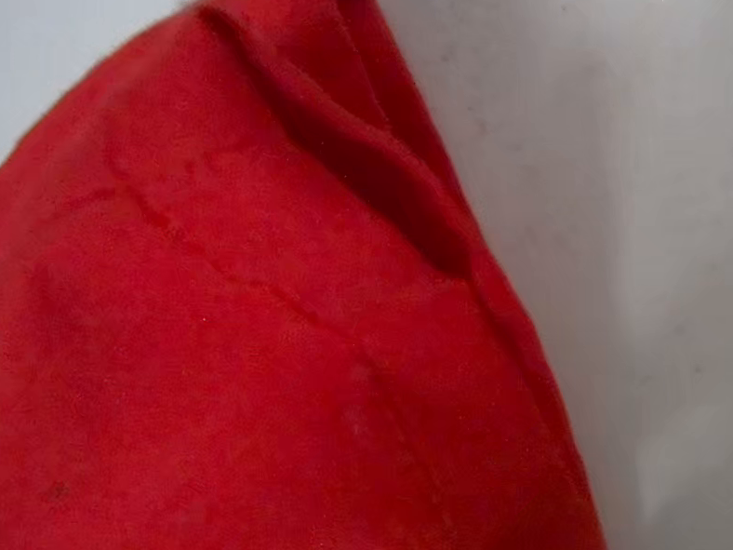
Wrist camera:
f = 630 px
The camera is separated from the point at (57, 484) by 0.135 metres.
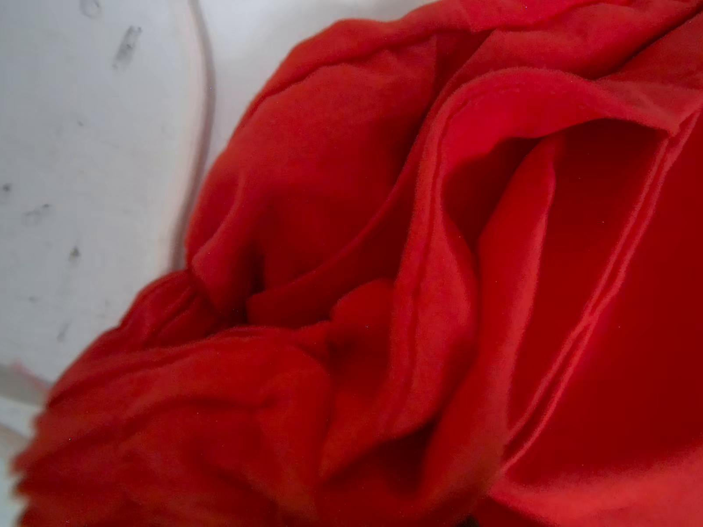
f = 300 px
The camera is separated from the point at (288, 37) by 0.089 metres.
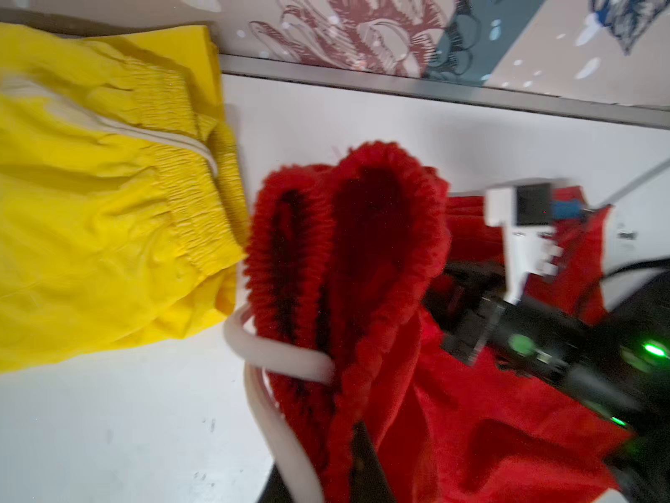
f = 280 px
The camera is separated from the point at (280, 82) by 0.331 metres.
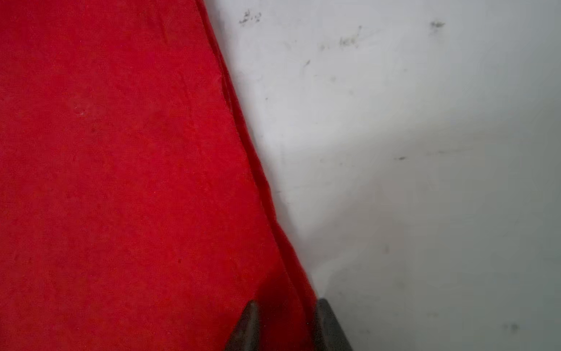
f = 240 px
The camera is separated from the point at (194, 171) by 0.111 metres.
